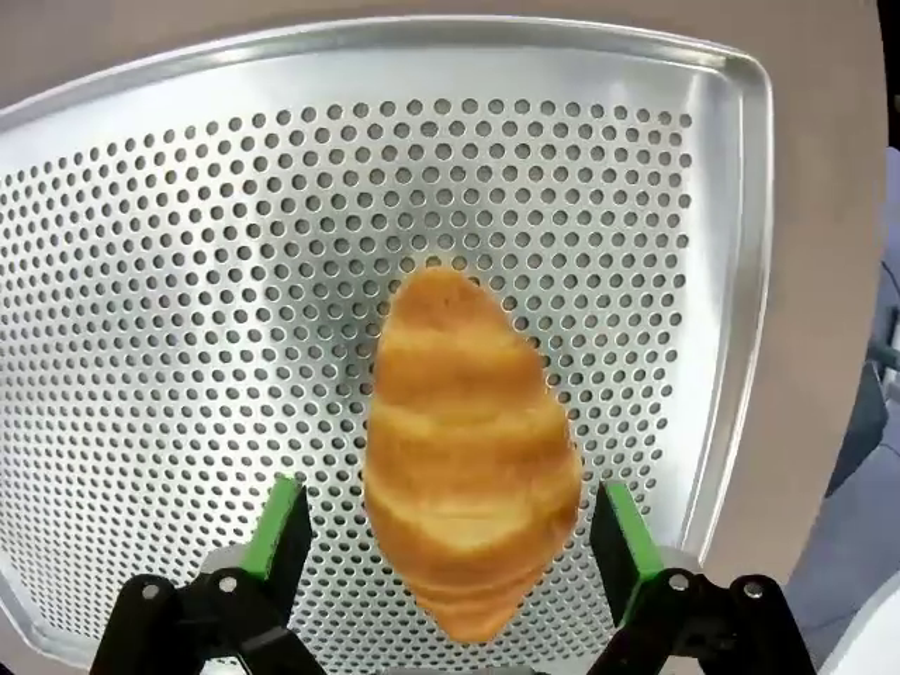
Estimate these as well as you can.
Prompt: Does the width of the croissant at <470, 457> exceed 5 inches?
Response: No

